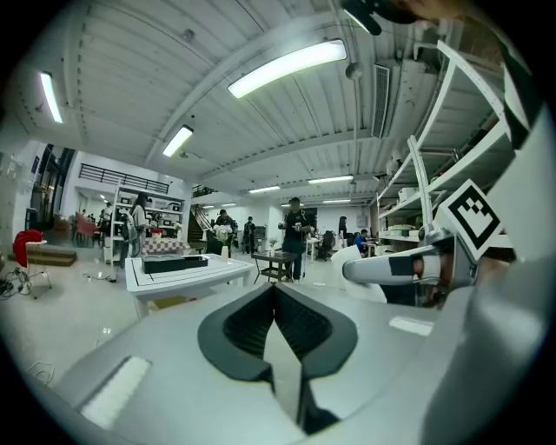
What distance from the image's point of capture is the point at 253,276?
2855 millimetres

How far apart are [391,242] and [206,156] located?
216.98 inches

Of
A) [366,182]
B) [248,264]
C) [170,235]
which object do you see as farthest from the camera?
[366,182]

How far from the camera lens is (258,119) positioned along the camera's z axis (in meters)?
1.905

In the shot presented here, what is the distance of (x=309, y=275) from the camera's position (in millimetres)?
3119

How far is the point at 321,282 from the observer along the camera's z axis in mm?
2634

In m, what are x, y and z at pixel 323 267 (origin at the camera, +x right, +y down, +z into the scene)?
(1.537, 1.503, 3.941)

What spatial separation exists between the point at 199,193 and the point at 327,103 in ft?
19.874

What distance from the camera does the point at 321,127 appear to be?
1.990 metres

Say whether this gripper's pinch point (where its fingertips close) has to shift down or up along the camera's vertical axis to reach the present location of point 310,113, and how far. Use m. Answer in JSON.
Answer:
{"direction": "up", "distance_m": 1.758}

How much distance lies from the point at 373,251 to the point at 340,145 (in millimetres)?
3316

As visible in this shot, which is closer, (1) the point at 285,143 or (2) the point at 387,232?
(2) the point at 387,232

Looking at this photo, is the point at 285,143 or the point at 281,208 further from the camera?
the point at 281,208

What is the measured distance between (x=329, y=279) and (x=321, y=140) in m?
3.046

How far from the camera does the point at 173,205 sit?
306.8 cm

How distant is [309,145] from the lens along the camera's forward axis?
2337mm

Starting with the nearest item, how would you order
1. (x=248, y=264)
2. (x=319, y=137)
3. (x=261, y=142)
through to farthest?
(x=248, y=264)
(x=319, y=137)
(x=261, y=142)

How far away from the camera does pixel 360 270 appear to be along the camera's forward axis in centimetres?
12.9

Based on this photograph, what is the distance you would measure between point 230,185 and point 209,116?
11.168 ft

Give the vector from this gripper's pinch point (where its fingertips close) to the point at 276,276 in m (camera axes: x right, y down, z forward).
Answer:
(0.006, 0.854, 1.902)

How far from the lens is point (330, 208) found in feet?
17.843

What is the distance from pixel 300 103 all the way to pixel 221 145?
6.228 feet

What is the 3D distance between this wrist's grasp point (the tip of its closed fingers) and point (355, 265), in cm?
9.1

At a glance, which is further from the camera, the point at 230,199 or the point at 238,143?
the point at 230,199

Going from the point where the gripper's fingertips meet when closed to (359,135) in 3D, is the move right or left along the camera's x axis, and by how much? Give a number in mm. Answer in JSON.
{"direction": "right", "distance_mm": 1467}

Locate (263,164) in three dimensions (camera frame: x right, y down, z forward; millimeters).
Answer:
(-339, -1569, 3491)

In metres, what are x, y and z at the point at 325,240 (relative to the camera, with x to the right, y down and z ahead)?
(2.046, 0.815, 5.183)
